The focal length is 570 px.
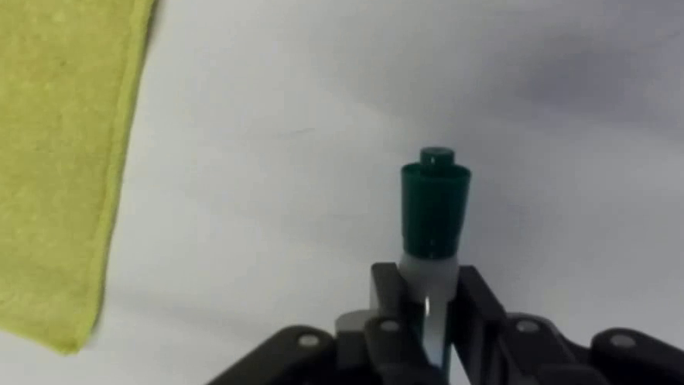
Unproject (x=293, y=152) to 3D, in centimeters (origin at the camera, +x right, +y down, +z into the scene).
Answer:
(-2.0, -1.6, 23.2)

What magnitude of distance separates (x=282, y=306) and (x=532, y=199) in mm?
119

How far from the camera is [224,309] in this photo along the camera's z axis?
0.259 m

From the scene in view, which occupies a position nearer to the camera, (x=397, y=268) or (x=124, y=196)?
(x=397, y=268)

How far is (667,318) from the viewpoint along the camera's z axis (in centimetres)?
25.8

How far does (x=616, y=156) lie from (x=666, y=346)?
5.01 inches

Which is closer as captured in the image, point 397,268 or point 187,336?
point 397,268

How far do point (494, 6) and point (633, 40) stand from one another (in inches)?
2.09

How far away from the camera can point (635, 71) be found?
8.64 inches

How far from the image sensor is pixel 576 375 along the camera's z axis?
101 millimetres

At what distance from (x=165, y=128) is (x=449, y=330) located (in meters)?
0.139

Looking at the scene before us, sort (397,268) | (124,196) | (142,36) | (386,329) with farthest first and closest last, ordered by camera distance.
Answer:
(124,196)
(142,36)
(397,268)
(386,329)

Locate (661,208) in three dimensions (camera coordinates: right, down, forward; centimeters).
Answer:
(13.1, 0.7, 23.9)

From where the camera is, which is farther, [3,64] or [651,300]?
[651,300]

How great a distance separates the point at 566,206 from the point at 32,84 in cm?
21.9

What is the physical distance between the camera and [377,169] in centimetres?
23.4

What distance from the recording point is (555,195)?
0.779 feet

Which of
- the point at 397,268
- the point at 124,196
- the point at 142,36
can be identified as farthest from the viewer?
the point at 124,196

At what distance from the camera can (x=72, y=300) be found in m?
0.255

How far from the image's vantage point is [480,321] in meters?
0.142

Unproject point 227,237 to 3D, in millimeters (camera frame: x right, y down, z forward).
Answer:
(-50, 20, 246)

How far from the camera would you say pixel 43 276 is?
25.0cm

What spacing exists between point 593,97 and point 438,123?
59 millimetres
